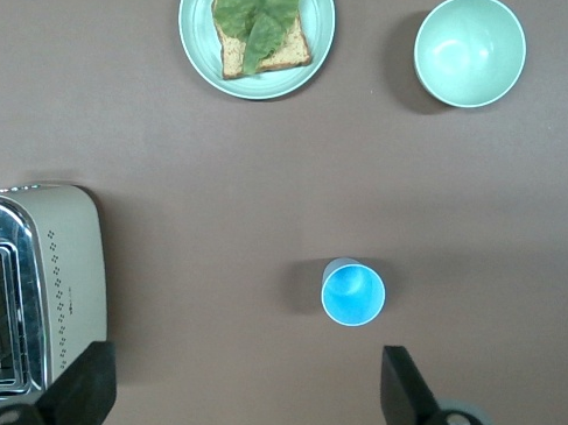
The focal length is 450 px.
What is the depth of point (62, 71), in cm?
60.6
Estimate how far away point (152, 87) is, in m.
0.607
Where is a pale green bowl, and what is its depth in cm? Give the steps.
Position in the image: (469, 48)
Edge pixels: (414, 51), (525, 51)
Size in pixels = 525 - 414 = 111 px
Actual size ≈ 13.3 cm
Distance = focal length × actual size / size in pixels = 450 × 13.3 / 111 = 53.9 cm
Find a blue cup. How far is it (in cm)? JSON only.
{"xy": [352, 292], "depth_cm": 61.2}
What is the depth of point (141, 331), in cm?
64.0
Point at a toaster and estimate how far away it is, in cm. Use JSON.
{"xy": [21, 247], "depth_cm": 44.7}
